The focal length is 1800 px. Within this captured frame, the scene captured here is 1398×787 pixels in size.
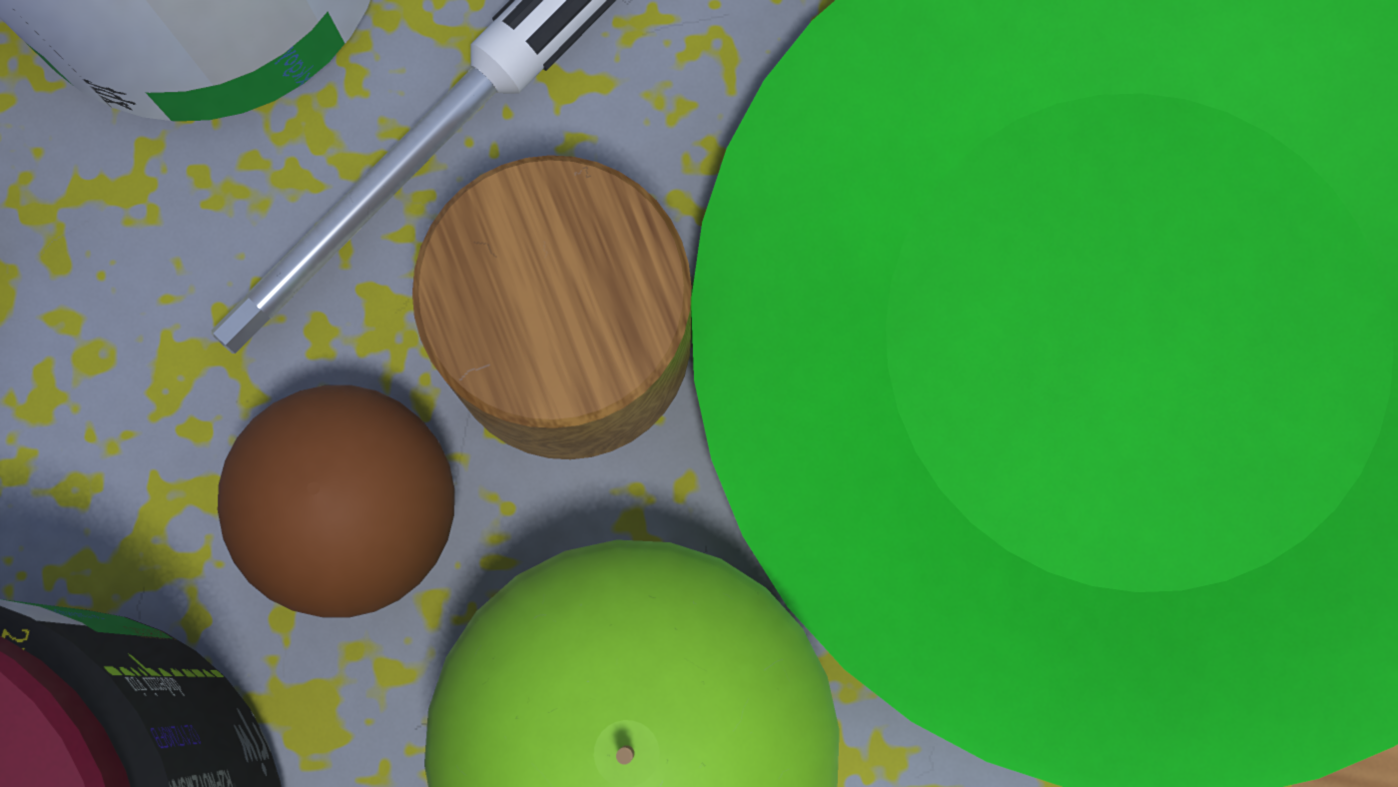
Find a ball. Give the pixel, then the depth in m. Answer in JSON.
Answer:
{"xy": [336, 501], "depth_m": 0.310}

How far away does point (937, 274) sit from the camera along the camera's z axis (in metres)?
0.356

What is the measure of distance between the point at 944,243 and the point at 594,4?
0.277 feet

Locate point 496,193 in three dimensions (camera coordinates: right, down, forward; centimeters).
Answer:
(-3.5, -3.5, 31.4)

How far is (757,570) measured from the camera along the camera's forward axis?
1.150ft

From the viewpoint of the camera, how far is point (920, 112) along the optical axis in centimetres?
35.6

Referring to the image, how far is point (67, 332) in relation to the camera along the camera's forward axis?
0.357 meters

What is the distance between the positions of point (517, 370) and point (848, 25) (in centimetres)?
10.0

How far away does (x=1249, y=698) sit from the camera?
33.4cm

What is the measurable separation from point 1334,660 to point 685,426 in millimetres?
130

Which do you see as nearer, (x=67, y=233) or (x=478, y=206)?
(x=478, y=206)

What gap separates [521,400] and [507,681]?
49 millimetres

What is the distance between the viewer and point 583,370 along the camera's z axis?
0.309 m

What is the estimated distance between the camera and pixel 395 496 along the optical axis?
31.4 centimetres

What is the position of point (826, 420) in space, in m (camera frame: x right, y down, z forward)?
(0.024, 0.005, 0.345)

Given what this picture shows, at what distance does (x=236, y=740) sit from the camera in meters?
0.317

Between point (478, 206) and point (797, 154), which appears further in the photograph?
point (797, 154)

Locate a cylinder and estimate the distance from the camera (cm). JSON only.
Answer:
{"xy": [556, 305], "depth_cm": 31.1}

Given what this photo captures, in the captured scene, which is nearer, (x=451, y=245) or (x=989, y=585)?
(x=451, y=245)
